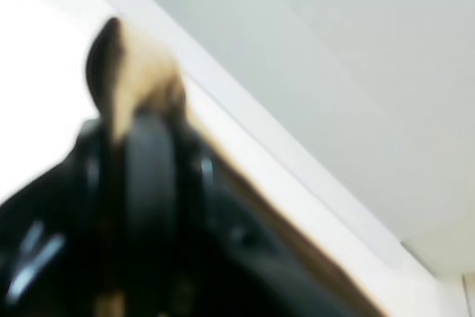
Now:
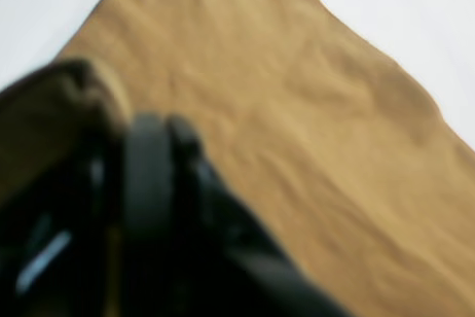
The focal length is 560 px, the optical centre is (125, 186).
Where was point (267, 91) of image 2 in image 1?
out of view
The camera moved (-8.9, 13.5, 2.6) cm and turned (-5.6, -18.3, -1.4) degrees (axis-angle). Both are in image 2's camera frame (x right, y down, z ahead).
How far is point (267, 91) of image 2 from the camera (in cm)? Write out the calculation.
In image 1: out of view, so can't triangulate
Depth by eye ~ 29.1 cm
